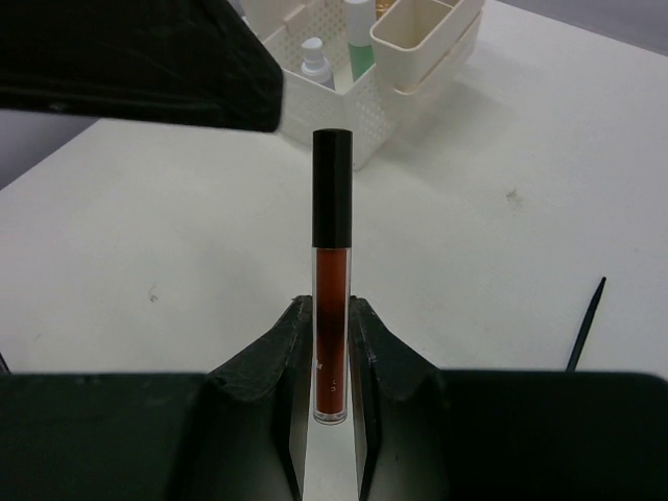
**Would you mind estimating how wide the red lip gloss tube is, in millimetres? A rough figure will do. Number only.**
12

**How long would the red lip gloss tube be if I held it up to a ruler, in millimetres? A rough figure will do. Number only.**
103

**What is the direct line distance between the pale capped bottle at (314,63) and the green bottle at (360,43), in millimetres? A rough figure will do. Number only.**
63

